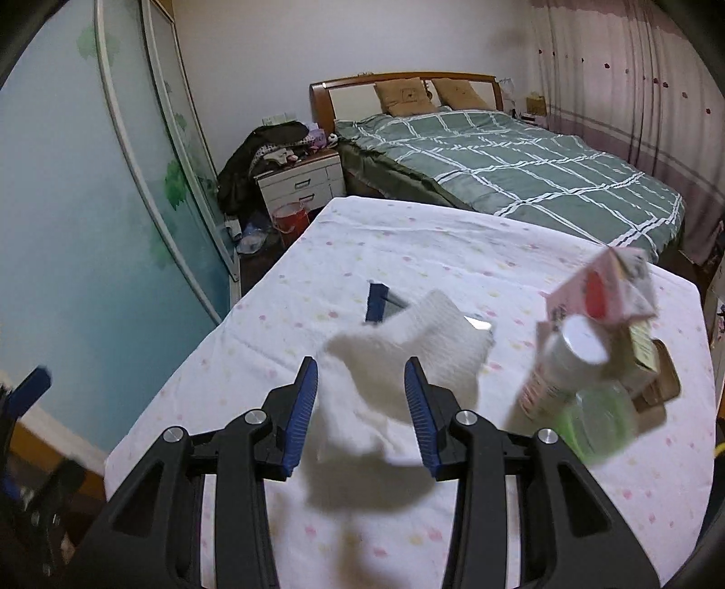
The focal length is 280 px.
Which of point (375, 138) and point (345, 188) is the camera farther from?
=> point (345, 188)
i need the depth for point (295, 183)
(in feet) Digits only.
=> 5.7
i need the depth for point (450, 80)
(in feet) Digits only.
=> 6.1
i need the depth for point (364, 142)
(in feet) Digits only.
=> 5.1
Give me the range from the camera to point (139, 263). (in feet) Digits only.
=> 1.7
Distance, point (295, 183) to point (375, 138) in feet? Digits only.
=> 2.0
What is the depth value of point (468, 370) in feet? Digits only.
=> 0.5
